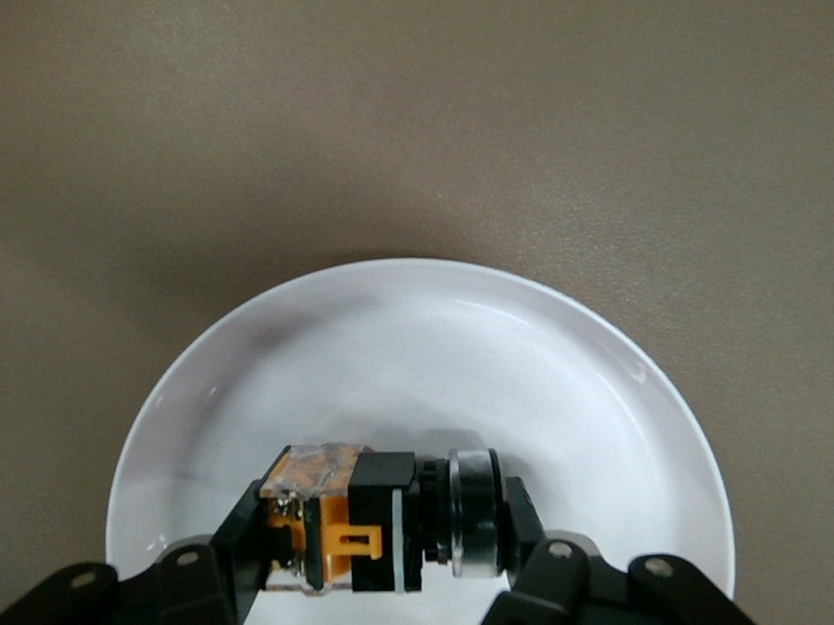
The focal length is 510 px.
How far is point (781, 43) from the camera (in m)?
0.146
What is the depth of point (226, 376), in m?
0.153
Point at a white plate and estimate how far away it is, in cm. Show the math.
Location: (426, 357)
Edges: (140, 414), (700, 429)
Apparent size = sqrt((700 - 140)**2 + (429 - 414)**2) = 560 px
Actual size ~ 15.9 cm
Depth = focal length * actual size / apparent size = 510 * 15.9 / 560 = 14.5 cm
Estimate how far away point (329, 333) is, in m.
0.152
